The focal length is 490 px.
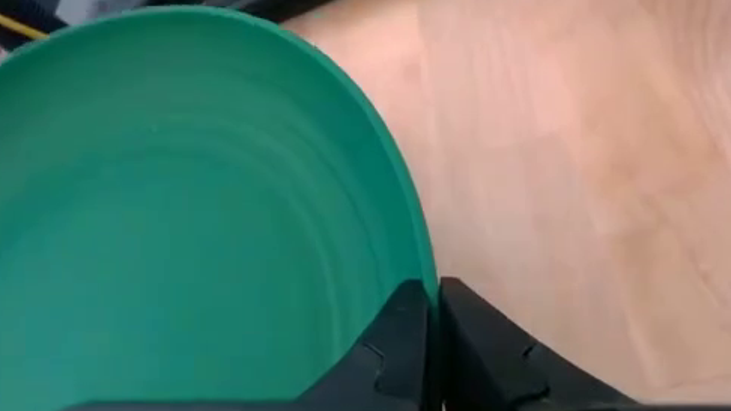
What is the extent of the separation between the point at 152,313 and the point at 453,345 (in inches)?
4.54

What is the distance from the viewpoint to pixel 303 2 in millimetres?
306

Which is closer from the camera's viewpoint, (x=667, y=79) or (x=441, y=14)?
(x=667, y=79)

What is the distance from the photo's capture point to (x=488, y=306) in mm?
88

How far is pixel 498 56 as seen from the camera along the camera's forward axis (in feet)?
0.771

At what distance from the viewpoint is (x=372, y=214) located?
0.444 ft

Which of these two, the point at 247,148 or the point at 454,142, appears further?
the point at 454,142

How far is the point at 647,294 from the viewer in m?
0.159

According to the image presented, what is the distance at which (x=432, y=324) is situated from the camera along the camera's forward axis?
0.285ft

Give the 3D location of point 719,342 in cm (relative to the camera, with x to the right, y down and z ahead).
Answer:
(11.0, 4.3, 14.4)

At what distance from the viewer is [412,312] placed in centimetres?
8.5

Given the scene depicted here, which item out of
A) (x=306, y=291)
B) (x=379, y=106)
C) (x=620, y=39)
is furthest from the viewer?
(x=379, y=106)

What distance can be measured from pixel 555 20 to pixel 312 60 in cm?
14.6

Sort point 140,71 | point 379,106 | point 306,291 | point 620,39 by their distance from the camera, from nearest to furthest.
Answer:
point 306,291 → point 140,71 → point 620,39 → point 379,106

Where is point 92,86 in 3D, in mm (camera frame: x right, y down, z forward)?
(-97, -42, 179)

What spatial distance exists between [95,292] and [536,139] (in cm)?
17.9

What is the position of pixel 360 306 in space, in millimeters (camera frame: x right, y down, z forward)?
(-1, 28, 135)

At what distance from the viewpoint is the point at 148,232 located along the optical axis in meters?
0.171

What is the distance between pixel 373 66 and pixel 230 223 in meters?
0.144

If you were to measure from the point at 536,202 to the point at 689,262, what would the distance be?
5.7 centimetres

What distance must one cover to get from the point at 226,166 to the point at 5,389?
4.12 inches

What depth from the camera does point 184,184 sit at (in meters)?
0.171
